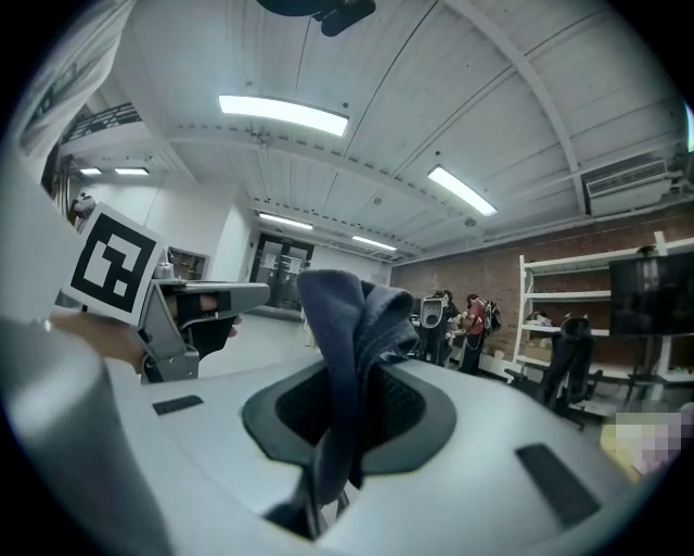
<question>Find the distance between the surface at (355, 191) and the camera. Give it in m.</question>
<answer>2.71 metres.</answer>
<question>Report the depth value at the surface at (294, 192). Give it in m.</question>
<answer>3.00 metres.</answer>
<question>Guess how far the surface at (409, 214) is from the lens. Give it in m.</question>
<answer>3.11 metres.</answer>
